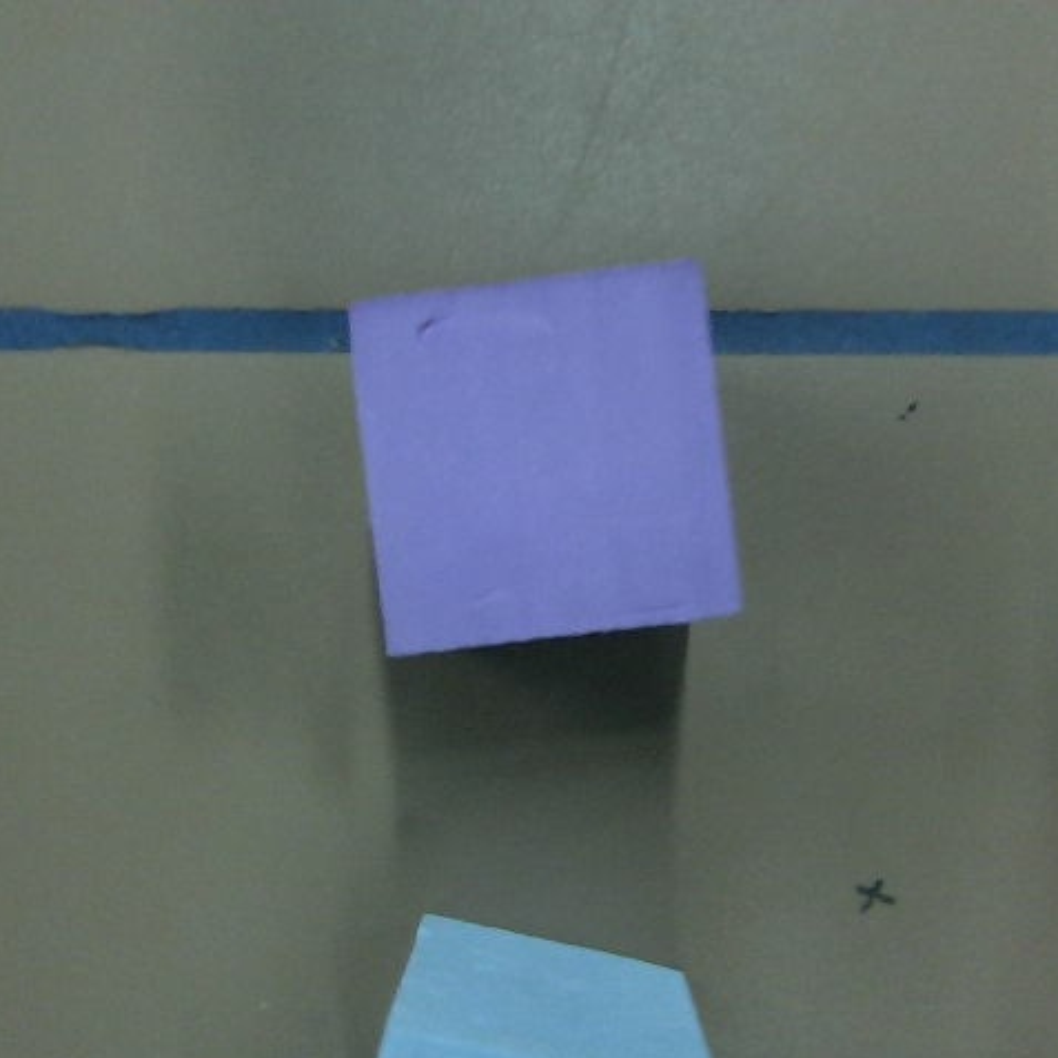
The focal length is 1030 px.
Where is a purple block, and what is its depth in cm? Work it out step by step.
Location: (542, 422)
Endpoints: (367, 478), (720, 437)
Apparent span = √((720 - 367)² + (478 - 437)²) = 355 px
Real span ≈ 6.3 cm
Distance = focal length · real span / apparent span = 1030 · 6.3 / 355 = 18.3 cm
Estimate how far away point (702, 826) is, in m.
0.242
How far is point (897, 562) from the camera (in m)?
0.243
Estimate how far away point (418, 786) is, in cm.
24.4
